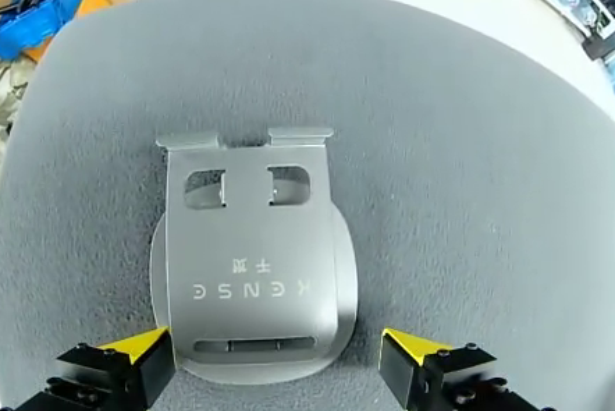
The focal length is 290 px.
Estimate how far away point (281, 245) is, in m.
0.099
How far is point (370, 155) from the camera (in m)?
0.121
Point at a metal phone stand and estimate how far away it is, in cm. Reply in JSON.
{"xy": [251, 270], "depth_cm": 9.7}
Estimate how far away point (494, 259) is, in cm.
11.8
